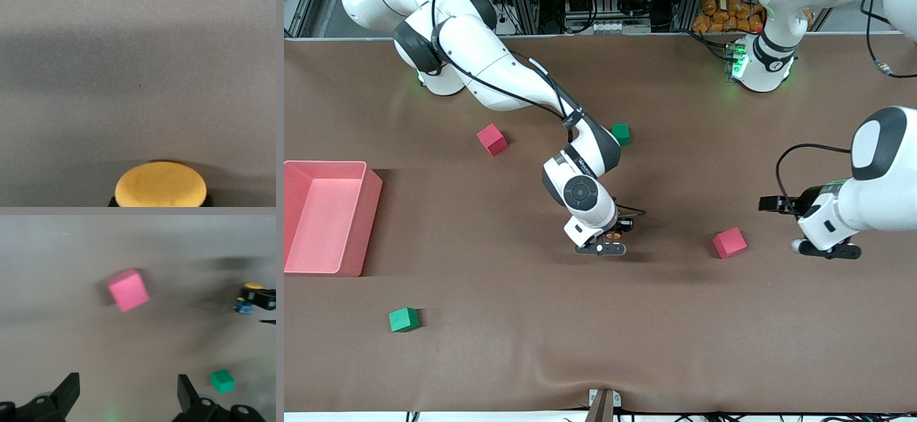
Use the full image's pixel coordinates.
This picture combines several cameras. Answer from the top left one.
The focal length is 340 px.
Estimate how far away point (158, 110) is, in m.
0.15
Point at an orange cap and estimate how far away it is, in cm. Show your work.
Position in the image: (162, 192)
Opposite edges: (115, 192), (207, 192)
Apparent span = 207 - 115 = 92 px
Real span ≈ 3.8 cm
Distance = focal length × real span / apparent span = 340 × 3.8 / 92 = 14.0 cm
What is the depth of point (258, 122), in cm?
14.7
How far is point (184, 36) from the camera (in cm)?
14.3
